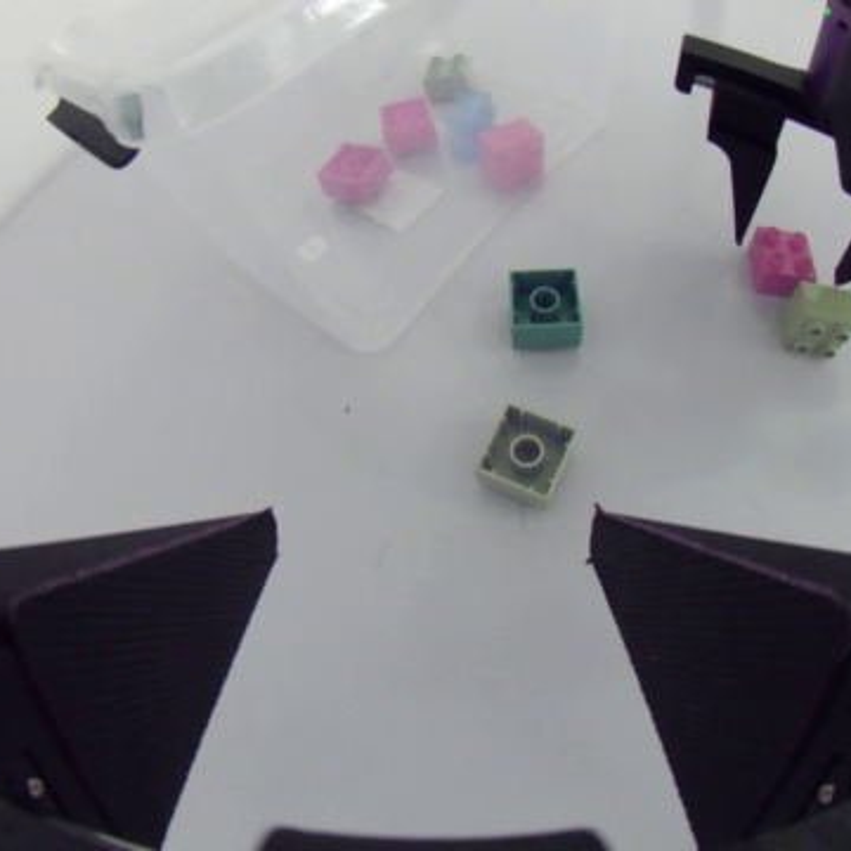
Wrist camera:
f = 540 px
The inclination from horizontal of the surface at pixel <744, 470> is 0°.
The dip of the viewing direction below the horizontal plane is 66°.
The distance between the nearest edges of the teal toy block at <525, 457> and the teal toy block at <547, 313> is 3.6 cm.
